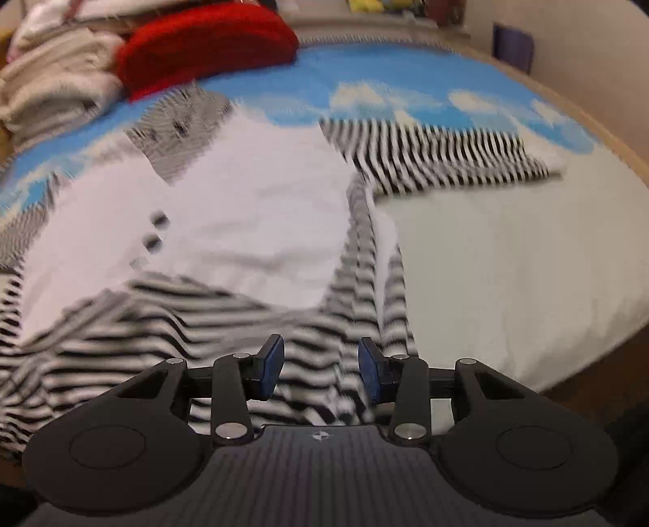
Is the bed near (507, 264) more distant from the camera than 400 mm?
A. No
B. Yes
A.
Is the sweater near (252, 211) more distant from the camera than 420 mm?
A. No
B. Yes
A.
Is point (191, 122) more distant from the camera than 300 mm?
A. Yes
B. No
A.
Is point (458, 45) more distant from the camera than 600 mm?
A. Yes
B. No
A.
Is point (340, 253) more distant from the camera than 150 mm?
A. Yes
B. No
A.
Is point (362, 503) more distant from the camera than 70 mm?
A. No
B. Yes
A.
